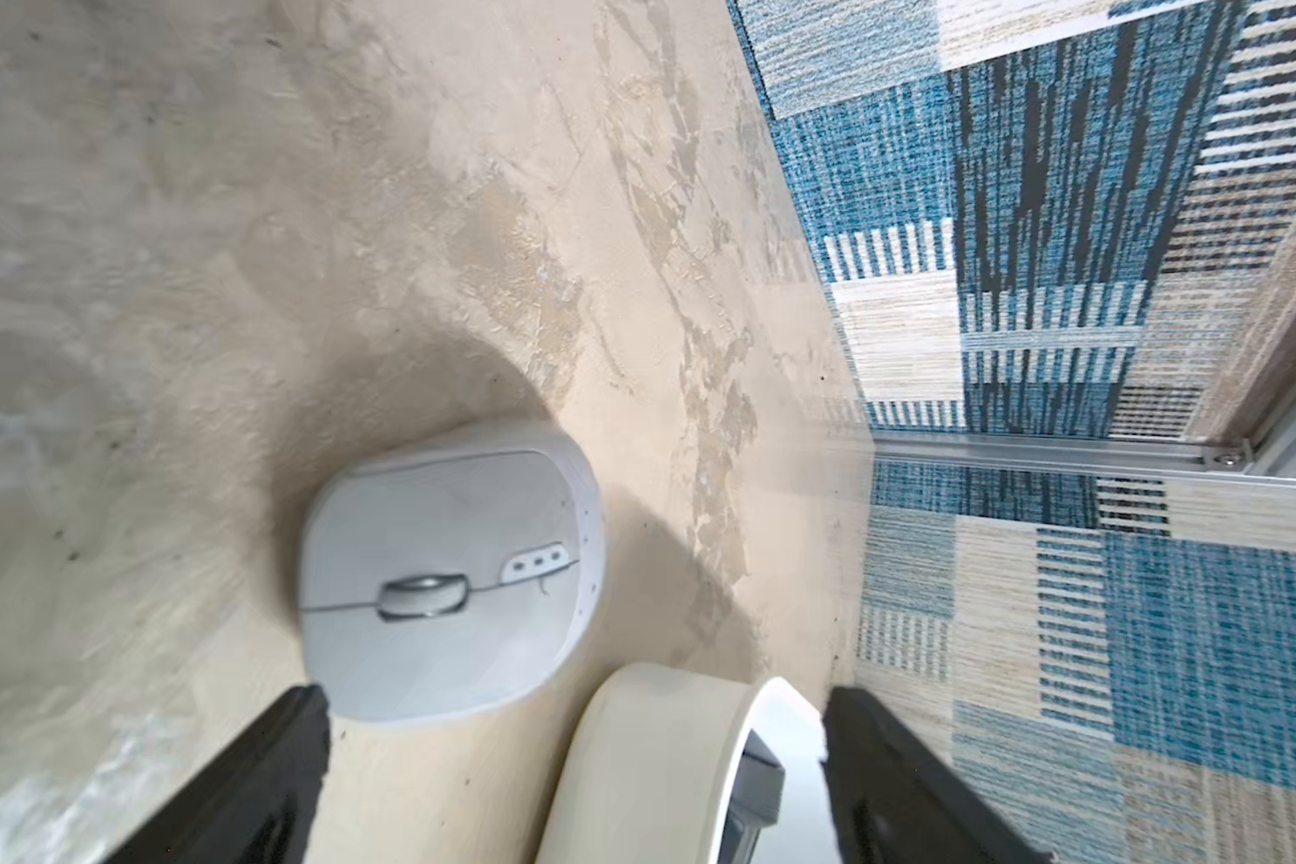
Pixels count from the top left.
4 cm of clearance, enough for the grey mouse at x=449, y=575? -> No.
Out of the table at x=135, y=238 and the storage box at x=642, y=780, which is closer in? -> The table.
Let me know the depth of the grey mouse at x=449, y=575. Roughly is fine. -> ~12 cm.
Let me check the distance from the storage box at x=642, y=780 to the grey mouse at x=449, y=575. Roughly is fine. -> ~11 cm.
